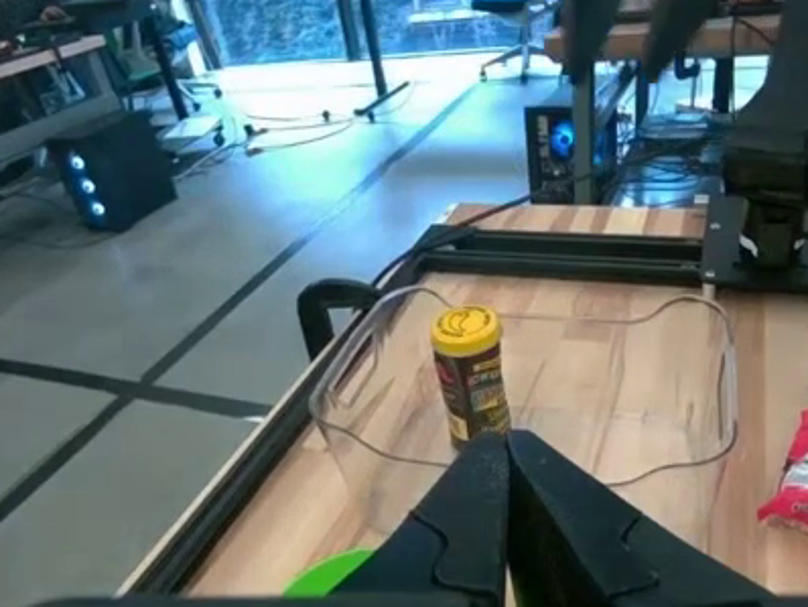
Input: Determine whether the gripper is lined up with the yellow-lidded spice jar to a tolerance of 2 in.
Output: no
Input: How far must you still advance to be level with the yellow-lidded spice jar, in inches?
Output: It's 13.1 in.
